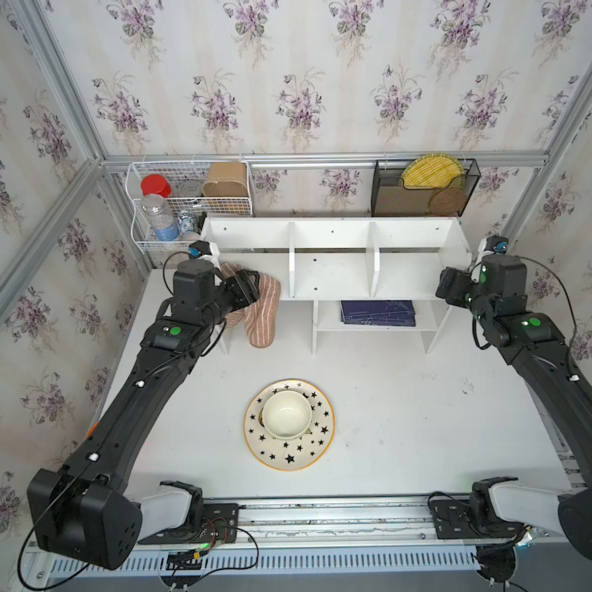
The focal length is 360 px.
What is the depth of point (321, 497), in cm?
78.8
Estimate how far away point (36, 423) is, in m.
0.756
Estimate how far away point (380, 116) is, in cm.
91.5
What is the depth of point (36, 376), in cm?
76.9
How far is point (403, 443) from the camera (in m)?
0.860
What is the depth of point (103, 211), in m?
1.020
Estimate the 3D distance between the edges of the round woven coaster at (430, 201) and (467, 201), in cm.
10.0
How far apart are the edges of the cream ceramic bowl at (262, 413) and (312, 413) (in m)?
0.119
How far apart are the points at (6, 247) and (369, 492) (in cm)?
88.9
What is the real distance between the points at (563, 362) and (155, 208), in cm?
85.5
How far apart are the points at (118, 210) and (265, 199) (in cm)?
42.8
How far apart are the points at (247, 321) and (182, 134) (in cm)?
53.0
